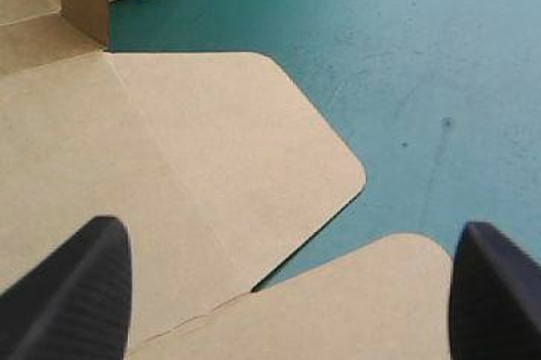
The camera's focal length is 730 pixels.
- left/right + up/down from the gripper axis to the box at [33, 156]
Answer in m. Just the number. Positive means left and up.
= (+0.137, -0.107)
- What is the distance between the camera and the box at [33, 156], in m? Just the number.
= 0.398
